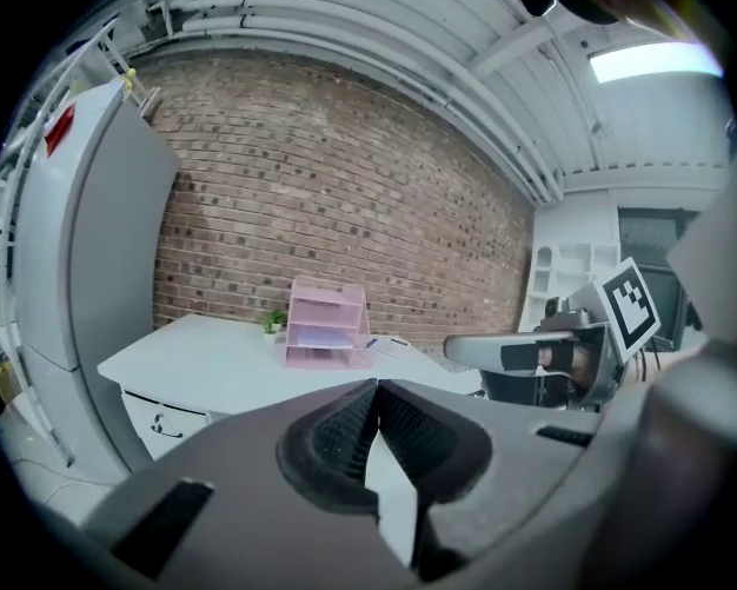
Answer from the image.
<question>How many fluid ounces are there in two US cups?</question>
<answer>Two US cups hold 16 US fluid ounces.</answer>
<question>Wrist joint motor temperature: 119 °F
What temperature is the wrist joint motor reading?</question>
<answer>119 °F</answer>
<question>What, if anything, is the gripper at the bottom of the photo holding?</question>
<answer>The gripper doesn't appear to be holding anything.</answer>
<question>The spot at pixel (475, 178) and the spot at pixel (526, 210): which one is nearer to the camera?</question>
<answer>spot at pixel (475, 178)</answer>
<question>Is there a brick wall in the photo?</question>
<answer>Yes, there is.</answer>
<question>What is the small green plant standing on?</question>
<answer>A white desk.</answer>
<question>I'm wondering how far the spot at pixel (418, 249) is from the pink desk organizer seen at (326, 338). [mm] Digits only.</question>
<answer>844</answer>
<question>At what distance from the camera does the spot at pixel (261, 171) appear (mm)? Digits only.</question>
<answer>711</answer>
